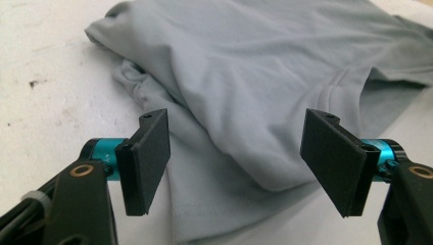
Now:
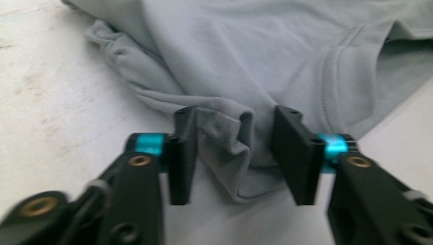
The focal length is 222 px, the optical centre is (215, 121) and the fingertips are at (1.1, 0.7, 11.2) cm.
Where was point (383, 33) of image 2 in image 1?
[364, 76]
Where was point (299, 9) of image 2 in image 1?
[295, 49]
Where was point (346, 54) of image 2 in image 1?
[336, 92]
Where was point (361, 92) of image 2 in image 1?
[348, 123]
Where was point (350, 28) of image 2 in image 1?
[338, 70]
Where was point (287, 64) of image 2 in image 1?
[288, 99]
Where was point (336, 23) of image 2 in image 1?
[326, 63]
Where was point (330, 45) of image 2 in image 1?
[322, 84]
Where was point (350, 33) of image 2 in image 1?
[338, 74]
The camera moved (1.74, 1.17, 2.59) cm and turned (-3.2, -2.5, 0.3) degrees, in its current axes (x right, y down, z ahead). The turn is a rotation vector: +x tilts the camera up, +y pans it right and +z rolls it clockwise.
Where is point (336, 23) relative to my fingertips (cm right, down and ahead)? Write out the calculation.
In image 1: (326, 63)
Lens distortion: small
Without the rotation = (326, 63) rotated by (3.2, 2.5, -0.3) degrees = (340, 47)
Parallax in y = 47 - 23 = 24 px
Pixels from centre = 47 - 121 = -74 px
Depth = (focal length * move down - pixels from centre * move ahead) / parallax = (222 * 1.17 - (-74) * 2.59) / 24 = (259.74 - (-191.66)) / 24 = 451.4 / 24 = 18.8 cm
Right of the camera: about 10.4 cm
Down from the camera: about -8.4 cm
From the fingertips = (right, down, depth) - fingertips = (10.4, -8.4, 18.8) - (1.1, 0.7, 11.2) = (9.3, -9.1, 7.6) cm
Between the fingers? no
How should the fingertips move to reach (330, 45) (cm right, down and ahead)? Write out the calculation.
In image 1: (322, 84)
Lens distortion: small
Without the rotation = (322, 84) rotated by (3.2, 2.5, -0.3) degrees = (335, 70)
Parallax in y = 70 - 45 = 25 px
Pixels from centre = 70 - 121 = -51 px
Depth = (focal length * move down - pixels from centre * move ahead) / parallax = (222 * 1.17 - (-51) * 2.59) / 25 = (259.74 - (-132.09)) / 25 = 391.83 / 25 = 15.7 cm
Right of the camera = (x - centre x) * depth / focal length = (330 - 215) * 15.7 / 222 = 8.1 cm
Down from the camera = (y - centre y) * depth / focal length = (45 - 121) * 15.7 / 222 = -5.4 cm
From the fingertips = (right, down, depth) - fingertips = (8.1, -5.4, 15.7) - (1.1, 0.7, 11.2) = (7.0, -6.1, 4.5) cm
Between the fingers? no
